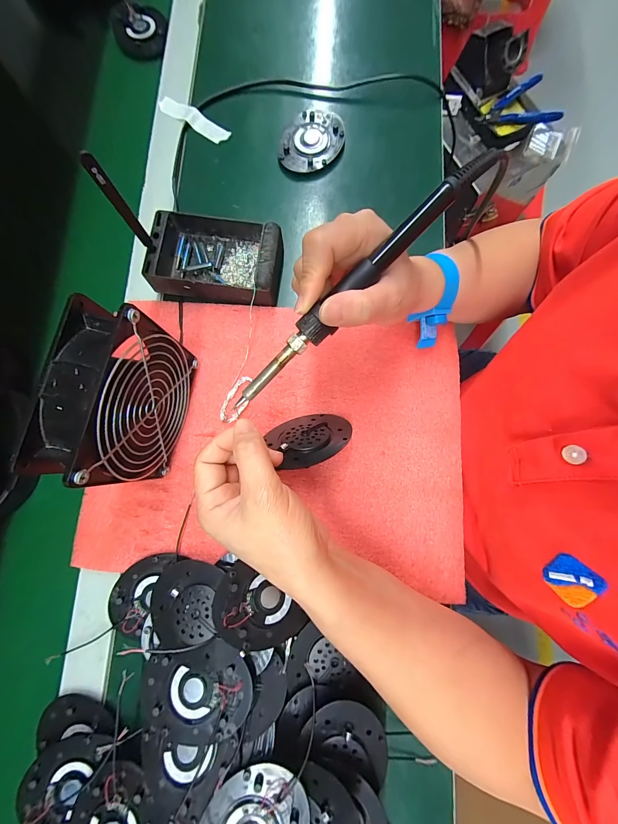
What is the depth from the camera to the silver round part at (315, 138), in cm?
35.5
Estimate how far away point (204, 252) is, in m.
0.30
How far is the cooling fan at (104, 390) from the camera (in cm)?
24.8
